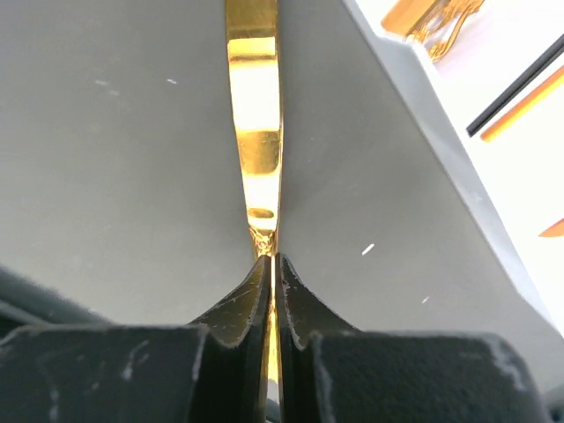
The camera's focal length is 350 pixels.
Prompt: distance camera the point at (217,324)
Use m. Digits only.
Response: 0.08

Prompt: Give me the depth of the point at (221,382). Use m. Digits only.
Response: 0.04

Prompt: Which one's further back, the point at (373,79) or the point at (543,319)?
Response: point at (543,319)

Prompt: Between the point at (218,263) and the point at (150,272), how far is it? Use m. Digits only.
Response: 0.03

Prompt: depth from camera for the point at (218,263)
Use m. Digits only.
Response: 0.16

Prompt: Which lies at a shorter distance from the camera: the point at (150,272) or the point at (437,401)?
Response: point at (437,401)

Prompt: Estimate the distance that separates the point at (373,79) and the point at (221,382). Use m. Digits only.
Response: 0.12

